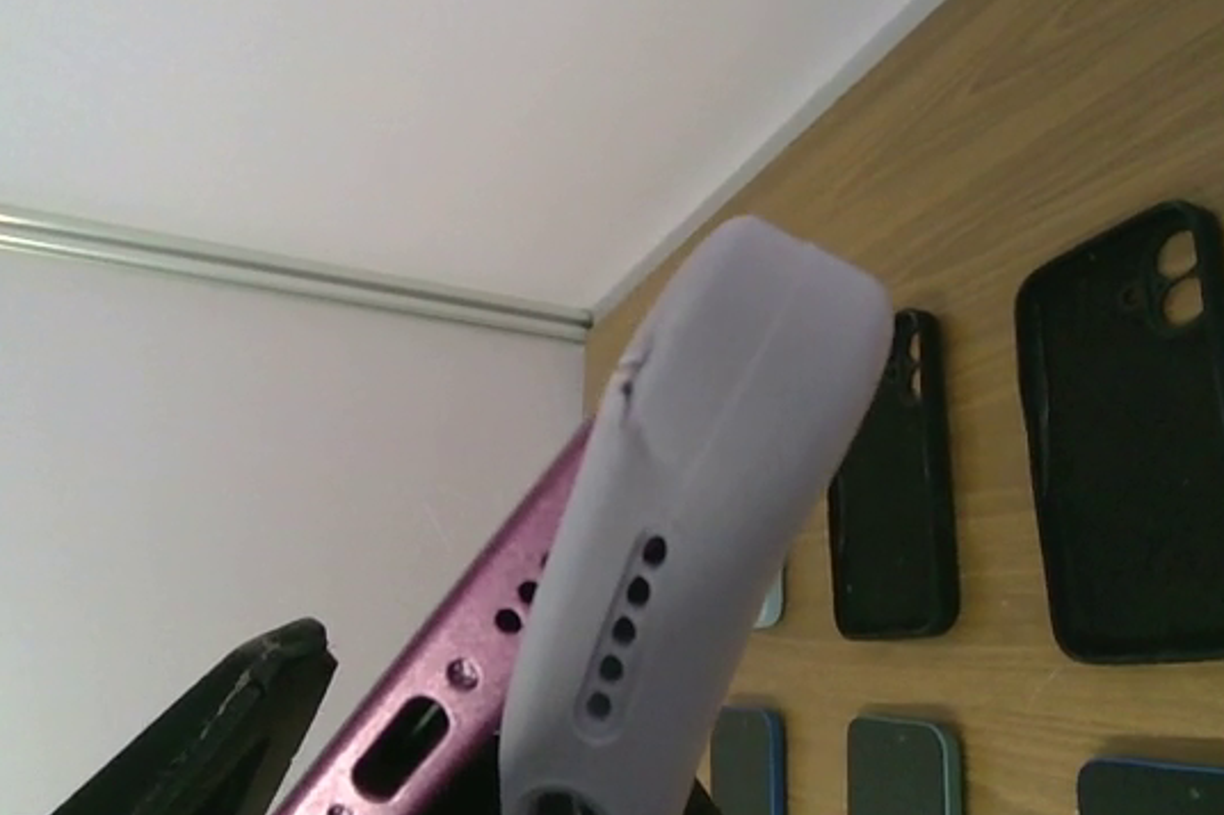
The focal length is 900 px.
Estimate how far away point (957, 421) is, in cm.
39.2
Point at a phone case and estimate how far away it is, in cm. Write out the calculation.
Position in the image: (1161, 542)
Opposite edges: (1107, 231), (1179, 661)
Size in pixels = √((1179 − 1107)² + (661 − 231)²) = 436 px
Physical size ≈ 15.4 cm
Distance from the camera = focal length × physical size ÷ size in pixels = 900 × 15.4 ÷ 436 = 31.8 cm
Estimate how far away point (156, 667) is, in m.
0.75
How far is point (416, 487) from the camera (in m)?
0.85
